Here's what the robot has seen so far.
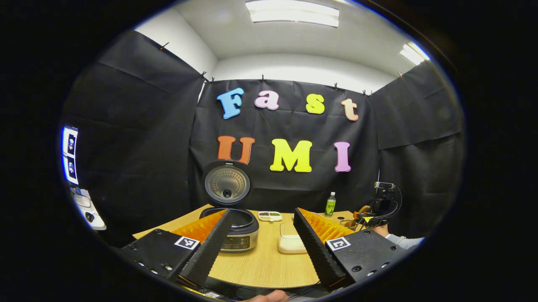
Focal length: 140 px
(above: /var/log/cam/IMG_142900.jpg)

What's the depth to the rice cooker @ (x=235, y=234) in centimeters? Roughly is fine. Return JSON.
{"result_cm": 33}
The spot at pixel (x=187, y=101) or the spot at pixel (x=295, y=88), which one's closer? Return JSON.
{"result": "spot at pixel (x=187, y=101)"}
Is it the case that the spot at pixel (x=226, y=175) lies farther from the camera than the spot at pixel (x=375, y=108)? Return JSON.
{"result": false}
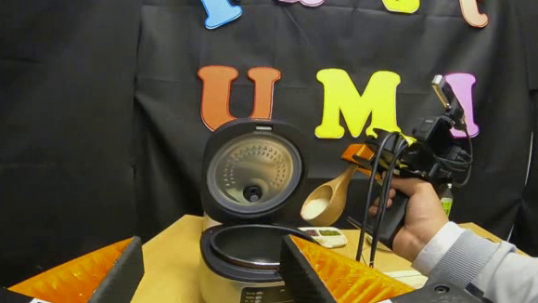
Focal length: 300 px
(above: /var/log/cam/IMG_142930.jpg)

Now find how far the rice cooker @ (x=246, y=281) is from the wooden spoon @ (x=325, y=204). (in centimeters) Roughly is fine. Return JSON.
{"result_cm": 18}
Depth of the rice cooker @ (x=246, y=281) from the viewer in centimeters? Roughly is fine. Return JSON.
{"result_cm": 42}
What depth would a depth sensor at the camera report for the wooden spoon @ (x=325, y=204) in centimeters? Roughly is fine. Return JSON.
{"result_cm": 46}
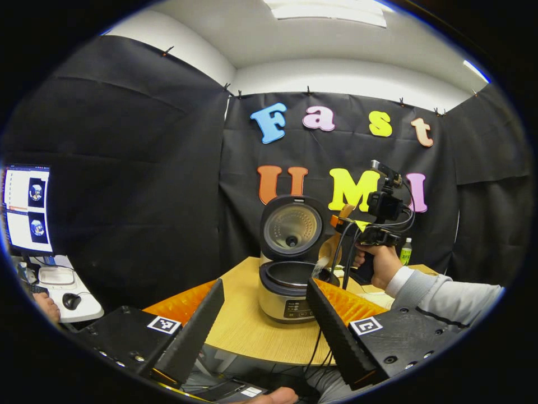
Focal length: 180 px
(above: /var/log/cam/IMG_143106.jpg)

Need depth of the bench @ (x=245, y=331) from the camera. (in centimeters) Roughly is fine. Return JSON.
{"result_cm": 36}
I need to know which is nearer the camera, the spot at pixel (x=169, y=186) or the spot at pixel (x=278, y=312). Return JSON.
{"result": "spot at pixel (x=278, y=312)"}
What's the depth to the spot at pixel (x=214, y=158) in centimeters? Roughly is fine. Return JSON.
{"result_cm": 114}
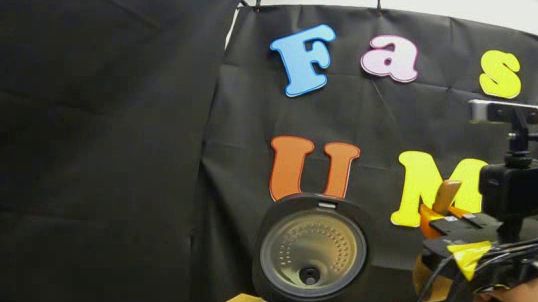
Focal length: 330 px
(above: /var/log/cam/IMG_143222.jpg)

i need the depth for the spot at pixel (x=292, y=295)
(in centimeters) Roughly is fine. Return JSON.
{"result_cm": 53}
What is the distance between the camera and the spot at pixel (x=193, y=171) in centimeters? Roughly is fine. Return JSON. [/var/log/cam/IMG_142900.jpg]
{"result_cm": 105}
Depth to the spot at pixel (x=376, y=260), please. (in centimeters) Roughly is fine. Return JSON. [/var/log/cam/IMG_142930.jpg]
{"result_cm": 77}
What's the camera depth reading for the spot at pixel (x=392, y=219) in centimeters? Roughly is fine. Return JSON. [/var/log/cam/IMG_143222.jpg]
{"result_cm": 102}
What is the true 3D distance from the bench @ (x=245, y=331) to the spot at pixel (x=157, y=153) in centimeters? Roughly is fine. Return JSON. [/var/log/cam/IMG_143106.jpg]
{"result_cm": 95}
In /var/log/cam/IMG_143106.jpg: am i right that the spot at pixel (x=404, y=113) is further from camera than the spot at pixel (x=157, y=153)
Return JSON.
{"result": true}
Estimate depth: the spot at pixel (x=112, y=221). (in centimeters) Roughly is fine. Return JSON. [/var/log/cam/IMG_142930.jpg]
{"result_cm": 105}
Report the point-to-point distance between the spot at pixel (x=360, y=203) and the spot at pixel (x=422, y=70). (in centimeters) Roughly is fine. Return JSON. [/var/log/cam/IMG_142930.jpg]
{"result_cm": 67}
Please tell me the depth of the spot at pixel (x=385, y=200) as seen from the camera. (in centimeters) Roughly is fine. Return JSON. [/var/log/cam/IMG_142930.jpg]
{"result_cm": 34}
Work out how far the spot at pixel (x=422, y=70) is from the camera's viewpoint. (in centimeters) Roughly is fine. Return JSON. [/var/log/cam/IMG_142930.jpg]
{"result_cm": 110}
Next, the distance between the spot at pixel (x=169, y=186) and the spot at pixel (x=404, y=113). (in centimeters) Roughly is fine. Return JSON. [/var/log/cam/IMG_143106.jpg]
{"result_cm": 179}
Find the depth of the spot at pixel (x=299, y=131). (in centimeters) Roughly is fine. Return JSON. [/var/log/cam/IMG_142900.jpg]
{"result_cm": 115}
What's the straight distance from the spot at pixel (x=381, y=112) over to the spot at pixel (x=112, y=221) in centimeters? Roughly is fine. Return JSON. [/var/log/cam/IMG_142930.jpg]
{"result_cm": 119}
